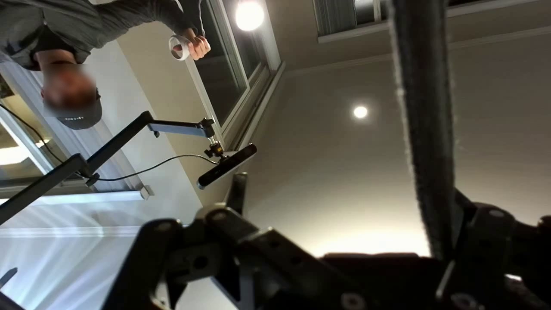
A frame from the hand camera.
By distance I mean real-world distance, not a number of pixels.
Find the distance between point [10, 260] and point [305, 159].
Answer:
It's about 2.47 m.
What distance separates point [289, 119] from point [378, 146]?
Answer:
Roughly 1.04 m in a straight line.
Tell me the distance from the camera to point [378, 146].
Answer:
Close to 2.63 m.
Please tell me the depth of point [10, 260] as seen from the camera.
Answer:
It's roughly 2.48 m from the lens.
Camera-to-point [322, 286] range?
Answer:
The camera is 0.07 m from point [322, 286].
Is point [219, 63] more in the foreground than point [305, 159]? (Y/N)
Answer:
N
